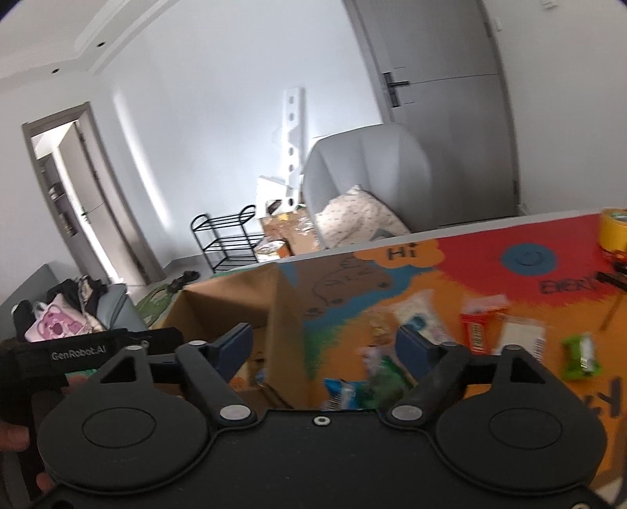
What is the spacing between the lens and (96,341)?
0.407 ft

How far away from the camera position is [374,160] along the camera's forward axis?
1010 mm

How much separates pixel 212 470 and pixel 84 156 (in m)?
3.25

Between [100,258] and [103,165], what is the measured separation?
1.48 metres

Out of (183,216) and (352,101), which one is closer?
(352,101)

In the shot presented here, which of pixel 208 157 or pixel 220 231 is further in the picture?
pixel 220 231

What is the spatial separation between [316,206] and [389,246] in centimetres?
55.6

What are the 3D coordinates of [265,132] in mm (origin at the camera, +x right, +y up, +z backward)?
(-402, 876, -1884)

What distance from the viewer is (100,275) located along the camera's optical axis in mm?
3005

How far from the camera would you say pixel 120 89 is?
6.127 ft

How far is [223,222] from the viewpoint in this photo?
236.0 centimetres

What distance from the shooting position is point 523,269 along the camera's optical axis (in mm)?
351

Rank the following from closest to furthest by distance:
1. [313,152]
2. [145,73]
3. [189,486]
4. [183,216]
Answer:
1. [189,486]
2. [313,152]
3. [145,73]
4. [183,216]

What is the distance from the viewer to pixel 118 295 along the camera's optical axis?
1.38 meters

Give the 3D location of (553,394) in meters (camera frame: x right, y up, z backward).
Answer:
(0.058, -0.034, -0.051)

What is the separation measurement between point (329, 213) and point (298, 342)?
68.6cm

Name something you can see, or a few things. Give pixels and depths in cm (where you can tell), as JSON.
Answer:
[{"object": "green packet", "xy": [582, 354]}, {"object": "white packet", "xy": [415, 313], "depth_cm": 32.2}, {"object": "yellow tape roll", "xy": [613, 231]}, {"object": "red bar", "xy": [478, 333], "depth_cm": 27.3}]

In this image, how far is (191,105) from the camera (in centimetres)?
187.6
